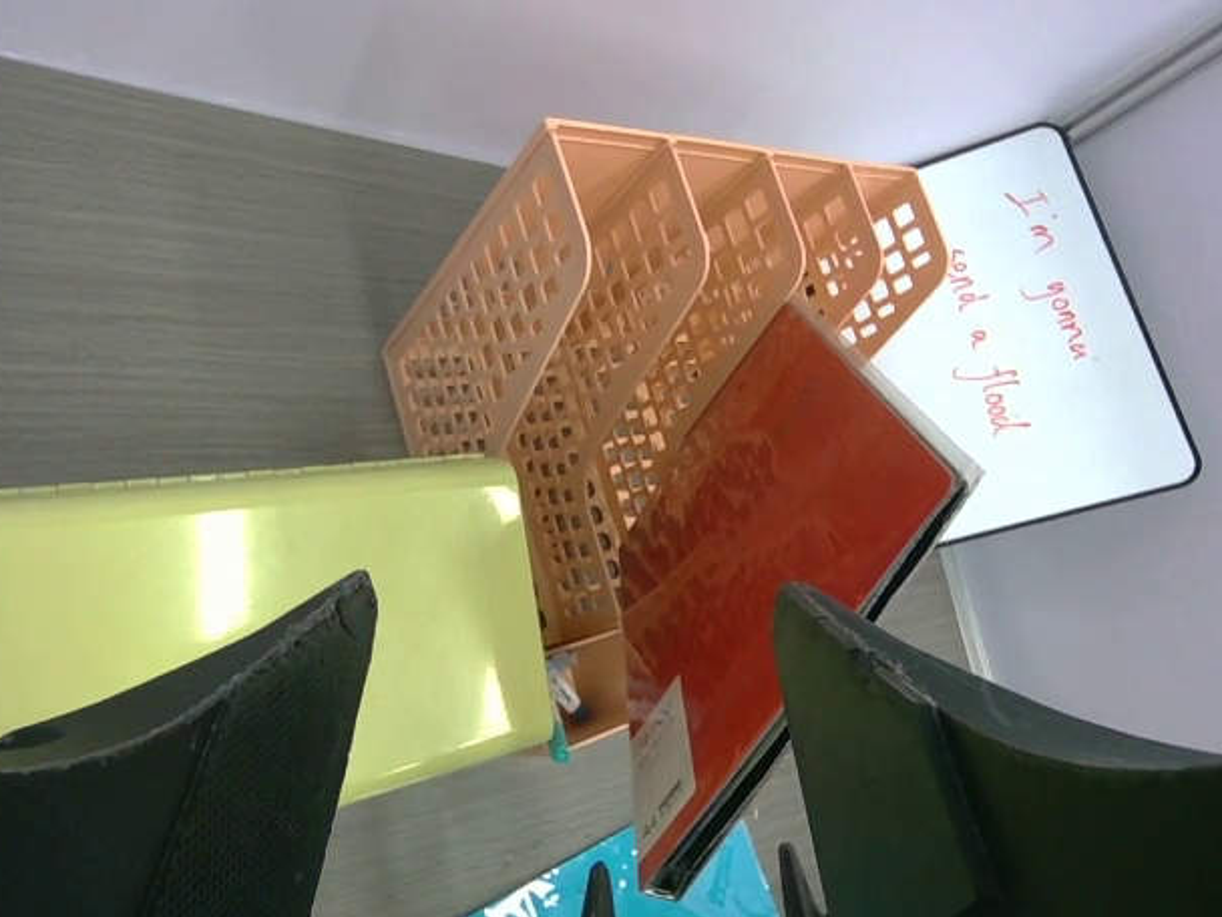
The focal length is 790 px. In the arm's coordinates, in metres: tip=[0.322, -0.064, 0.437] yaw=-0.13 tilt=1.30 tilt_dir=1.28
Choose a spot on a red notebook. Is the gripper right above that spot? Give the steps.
Red notebook: pixel (808, 477)
Going straight down, the gripper lands at: (249, 733)
Offset right in the picture ≈ 0.189 m
Offset up in the picture ≈ 0.103 m
Picture right, in the arm's axes = (cos(yaw), sin(yaw)) = (cos(-0.13), sin(-0.13)) = (0.992, -0.130)
Picture up, in the arm's axes = (-sin(yaw), cos(yaw)) = (0.130, 0.992)
Move = offset right × picture right + offset up × picture up = 0.189 × (0.992, -0.130) + 0.103 × (0.130, 0.992) = (0.201, 0.078) m
Target = tip + move = (0.322, -0.064) + (0.201, 0.078) = (0.523, 0.014) m
Length of the move = √(0.201² + 0.078²) = 0.216 m
Lined up (within 0.02 m)? 0.216 ≥ 0.02, so no
